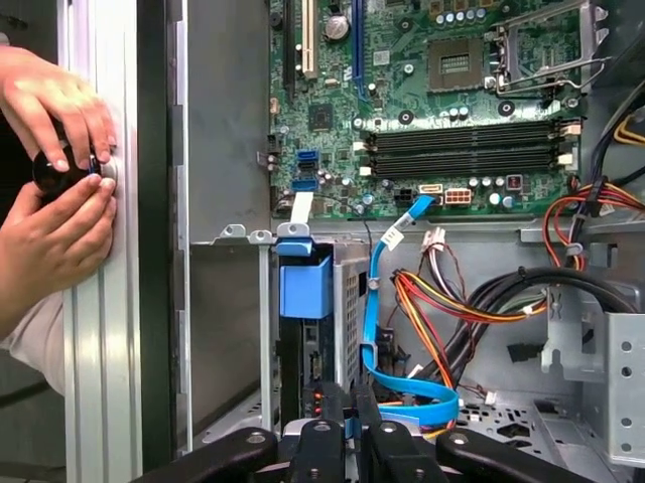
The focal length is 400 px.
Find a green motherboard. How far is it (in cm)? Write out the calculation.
Position in the image: (381, 136)
Opposite edges: (270, 109), (583, 109)
Size in the image = 583 − 270 = 313 px
Real size ≈ 24.4 cm
Distance = focal length × real size / size in the image = 400 × 24.4 / 313 = 31.2 cm
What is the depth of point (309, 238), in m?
0.200
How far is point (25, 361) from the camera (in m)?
0.728
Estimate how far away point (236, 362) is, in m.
0.298
